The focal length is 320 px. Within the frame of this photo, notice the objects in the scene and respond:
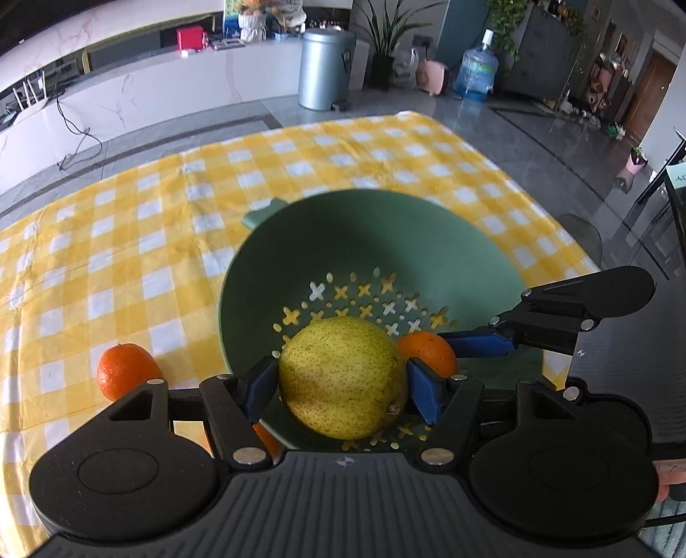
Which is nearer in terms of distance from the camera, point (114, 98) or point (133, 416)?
point (133, 416)

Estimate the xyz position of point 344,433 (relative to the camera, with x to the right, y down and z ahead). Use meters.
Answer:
(0.000, 0.061, 0.124)

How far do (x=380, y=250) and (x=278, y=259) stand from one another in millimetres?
92

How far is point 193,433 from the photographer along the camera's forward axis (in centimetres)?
18.3

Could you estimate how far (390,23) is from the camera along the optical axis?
1399mm

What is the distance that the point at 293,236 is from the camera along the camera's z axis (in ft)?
0.72

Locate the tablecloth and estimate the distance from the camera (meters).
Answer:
[128,240], 0.274 meters

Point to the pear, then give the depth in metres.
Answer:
(343,378), 0.122 metres

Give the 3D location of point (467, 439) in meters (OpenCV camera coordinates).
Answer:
(0.029, 0.036, 0.065)

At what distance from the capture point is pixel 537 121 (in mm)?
2024

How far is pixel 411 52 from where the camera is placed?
5.124ft

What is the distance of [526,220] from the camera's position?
38.3cm

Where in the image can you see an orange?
[426,351]

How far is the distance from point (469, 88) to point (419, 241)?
230.9 cm

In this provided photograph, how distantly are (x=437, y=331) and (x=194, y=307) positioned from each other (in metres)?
0.20

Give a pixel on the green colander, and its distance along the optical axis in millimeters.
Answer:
[428, 240], 246 millimeters

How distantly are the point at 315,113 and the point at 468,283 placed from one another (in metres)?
1.41

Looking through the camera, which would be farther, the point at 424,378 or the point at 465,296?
the point at 465,296

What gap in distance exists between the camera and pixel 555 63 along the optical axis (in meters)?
1.92

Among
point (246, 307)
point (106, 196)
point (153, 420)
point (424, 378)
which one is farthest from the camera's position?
point (106, 196)

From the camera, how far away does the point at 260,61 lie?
1.22 metres
